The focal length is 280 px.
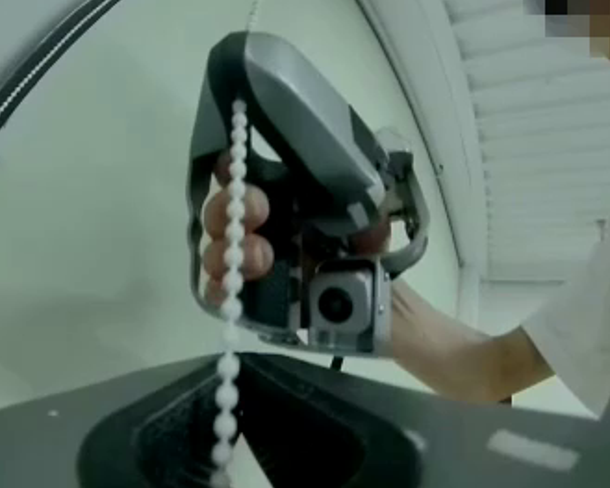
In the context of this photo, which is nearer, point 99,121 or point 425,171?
point 99,121

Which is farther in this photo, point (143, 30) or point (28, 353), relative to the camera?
point (143, 30)

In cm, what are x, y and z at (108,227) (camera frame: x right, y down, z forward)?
(-18.9, -1.4, 22.7)

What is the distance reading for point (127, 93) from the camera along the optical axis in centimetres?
23.7

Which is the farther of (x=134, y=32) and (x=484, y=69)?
(x=484, y=69)

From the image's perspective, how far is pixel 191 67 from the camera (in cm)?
30.5

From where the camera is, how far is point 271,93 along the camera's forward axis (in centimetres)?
7.8

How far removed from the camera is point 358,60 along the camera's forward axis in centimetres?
80.2

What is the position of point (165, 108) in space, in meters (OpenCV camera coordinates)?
(-0.159, -0.161, 0.278)

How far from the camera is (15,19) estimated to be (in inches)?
5.12

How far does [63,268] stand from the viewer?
192 mm

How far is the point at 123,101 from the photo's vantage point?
0.768 ft

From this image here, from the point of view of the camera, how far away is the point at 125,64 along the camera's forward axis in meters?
0.231

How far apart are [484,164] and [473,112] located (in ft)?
1.715

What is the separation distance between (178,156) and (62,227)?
15.4cm

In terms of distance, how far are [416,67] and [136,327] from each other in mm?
1382

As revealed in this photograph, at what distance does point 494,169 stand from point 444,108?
37.82 inches
